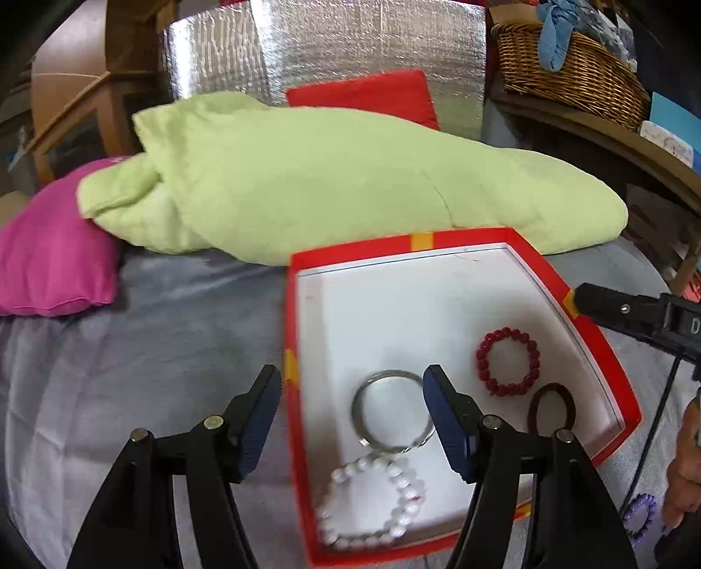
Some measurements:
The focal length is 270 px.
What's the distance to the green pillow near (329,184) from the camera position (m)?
~0.234 m
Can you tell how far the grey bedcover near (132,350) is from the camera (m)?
~0.235 m
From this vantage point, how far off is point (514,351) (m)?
~0.193 m
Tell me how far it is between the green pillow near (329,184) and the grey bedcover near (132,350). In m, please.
~0.289 m
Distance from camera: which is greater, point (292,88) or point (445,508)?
point (292,88)
